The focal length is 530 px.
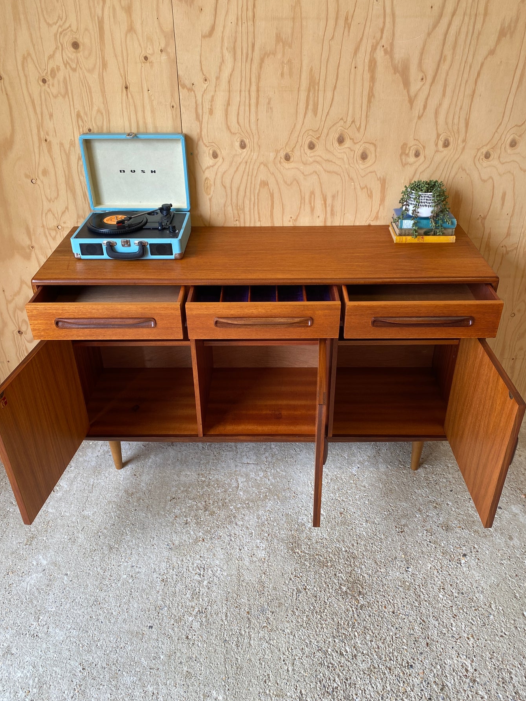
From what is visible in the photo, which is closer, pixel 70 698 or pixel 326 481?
pixel 70 698

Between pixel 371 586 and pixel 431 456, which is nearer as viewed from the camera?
pixel 371 586

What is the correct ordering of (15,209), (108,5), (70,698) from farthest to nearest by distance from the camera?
(15,209)
(108,5)
(70,698)

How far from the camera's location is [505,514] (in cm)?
170

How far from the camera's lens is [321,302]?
1.42 metres

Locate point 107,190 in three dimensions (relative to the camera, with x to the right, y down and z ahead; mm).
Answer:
(-514, -529, 1738)

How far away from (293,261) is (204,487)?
0.83 metres

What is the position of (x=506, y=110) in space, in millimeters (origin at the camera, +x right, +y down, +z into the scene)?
(738, -728, 1598)

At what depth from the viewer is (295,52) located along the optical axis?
154 cm

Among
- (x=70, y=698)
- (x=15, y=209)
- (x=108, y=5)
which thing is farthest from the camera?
(x=15, y=209)

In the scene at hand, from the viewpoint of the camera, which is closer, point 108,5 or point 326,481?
point 108,5

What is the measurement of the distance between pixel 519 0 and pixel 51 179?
1.49 metres

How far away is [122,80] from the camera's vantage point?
5.18ft

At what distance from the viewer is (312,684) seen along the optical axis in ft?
4.18

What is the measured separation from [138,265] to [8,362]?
0.88 metres

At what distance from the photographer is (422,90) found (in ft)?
5.19

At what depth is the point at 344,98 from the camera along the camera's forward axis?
1.60 meters

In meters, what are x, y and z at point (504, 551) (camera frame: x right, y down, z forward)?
(0.72, 0.60, 1.58)

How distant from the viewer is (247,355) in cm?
203

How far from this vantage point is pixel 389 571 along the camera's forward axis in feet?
5.00

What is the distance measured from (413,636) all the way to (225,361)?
3.63 ft

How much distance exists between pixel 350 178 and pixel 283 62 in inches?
15.8

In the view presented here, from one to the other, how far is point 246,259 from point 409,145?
2.11ft
